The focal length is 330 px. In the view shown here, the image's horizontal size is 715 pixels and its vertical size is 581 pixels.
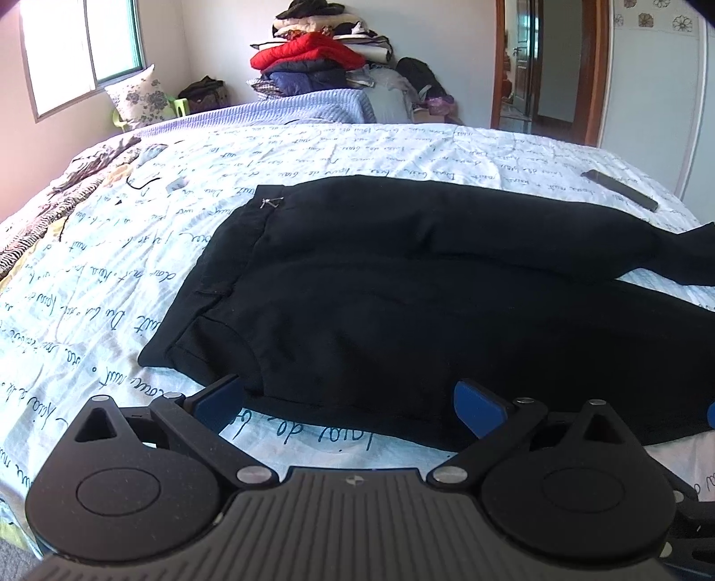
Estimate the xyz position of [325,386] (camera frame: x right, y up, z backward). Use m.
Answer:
(-0.019, -0.056, -0.208)

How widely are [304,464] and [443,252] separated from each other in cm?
22.6

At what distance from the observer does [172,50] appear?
1995mm

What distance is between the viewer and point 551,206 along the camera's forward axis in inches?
13.90

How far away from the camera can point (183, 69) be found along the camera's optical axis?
2190mm

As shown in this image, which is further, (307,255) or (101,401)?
(307,255)

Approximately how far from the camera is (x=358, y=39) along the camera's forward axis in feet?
5.501

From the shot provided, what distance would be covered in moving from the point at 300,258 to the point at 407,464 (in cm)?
21.4

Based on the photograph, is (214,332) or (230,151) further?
(230,151)

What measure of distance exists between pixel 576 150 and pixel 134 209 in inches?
36.74

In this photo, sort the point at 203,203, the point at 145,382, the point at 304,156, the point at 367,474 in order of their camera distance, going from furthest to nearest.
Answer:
the point at 304,156
the point at 203,203
the point at 145,382
the point at 367,474

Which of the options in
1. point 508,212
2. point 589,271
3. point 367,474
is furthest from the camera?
point 508,212

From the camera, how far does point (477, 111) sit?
220.9cm

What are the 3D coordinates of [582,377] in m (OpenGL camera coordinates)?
(0.166, -0.057, -0.196)

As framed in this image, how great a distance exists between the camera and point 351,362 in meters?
0.222

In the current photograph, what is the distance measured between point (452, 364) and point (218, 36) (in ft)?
10.565

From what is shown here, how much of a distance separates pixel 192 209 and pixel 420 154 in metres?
0.385

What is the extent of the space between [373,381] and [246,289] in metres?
0.147

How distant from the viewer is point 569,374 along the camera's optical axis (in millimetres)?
200

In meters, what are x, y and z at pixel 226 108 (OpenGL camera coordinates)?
(-0.547, 0.815, -1.184)

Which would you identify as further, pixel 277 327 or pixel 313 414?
pixel 277 327

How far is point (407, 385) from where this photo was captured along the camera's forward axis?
20.6 centimetres

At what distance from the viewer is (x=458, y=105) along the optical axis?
220.6 centimetres
